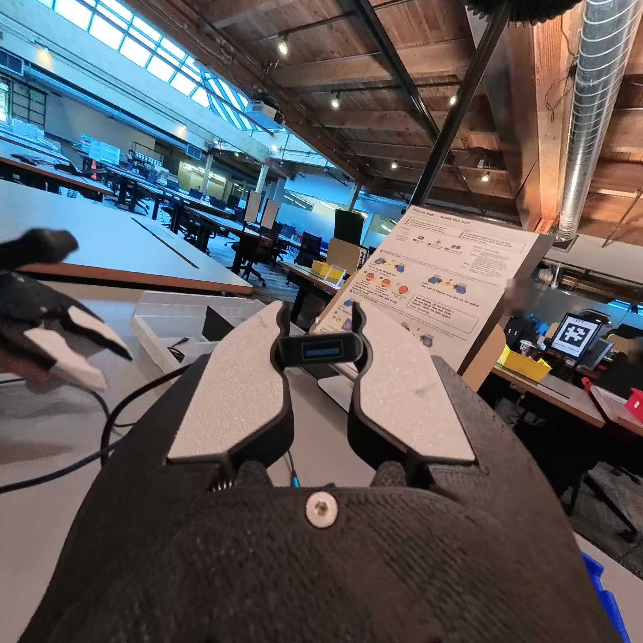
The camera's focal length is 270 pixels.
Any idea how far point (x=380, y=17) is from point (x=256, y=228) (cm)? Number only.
290.4
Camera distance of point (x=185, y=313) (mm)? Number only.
603
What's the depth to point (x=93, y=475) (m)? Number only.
0.292
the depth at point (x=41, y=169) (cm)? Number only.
206.6
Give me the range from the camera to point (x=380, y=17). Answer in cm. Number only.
301.4
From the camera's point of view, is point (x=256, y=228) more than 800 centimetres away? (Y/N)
N
